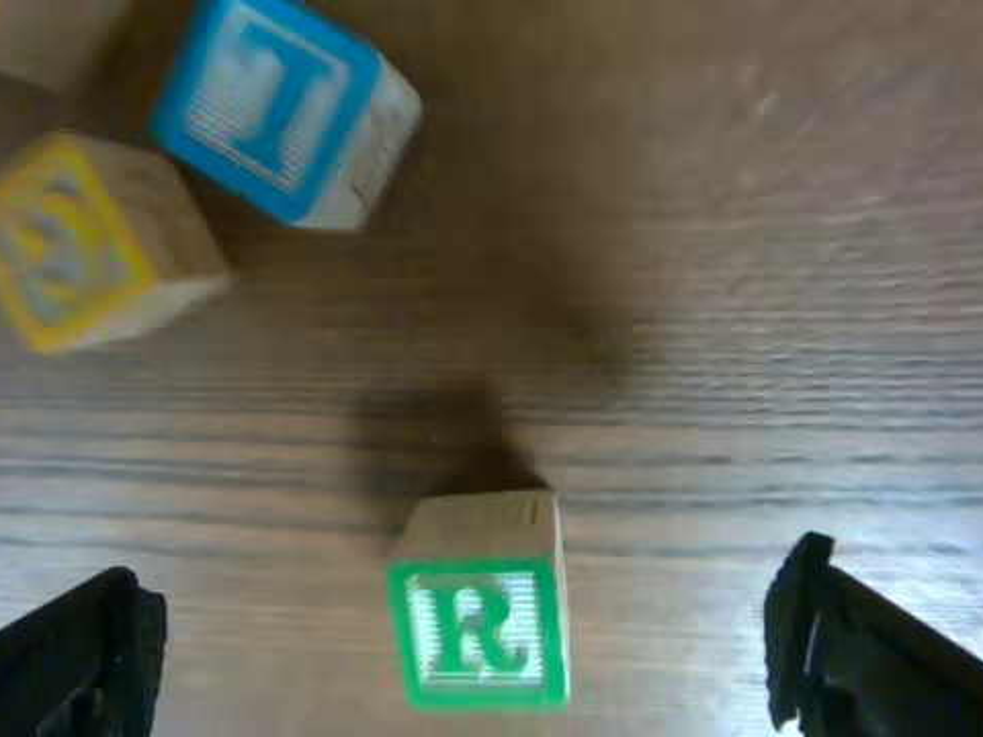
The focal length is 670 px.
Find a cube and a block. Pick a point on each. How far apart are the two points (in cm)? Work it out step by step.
Cube: pixel (474, 531), depth ≈ 12.6 cm
Block: pixel (82, 228), depth ≈ 11.7 cm
Difference across the image ≈ 8.9 cm
Depth difference = 12.6 − 11.7 = 0.9 cm
Straight-line distance = √(difference across the image² + depth difference²) = √(8.9² + 0.9²) = 8.9 cm
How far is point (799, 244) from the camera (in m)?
0.124
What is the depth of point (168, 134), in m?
0.110
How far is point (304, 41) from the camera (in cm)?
10.4
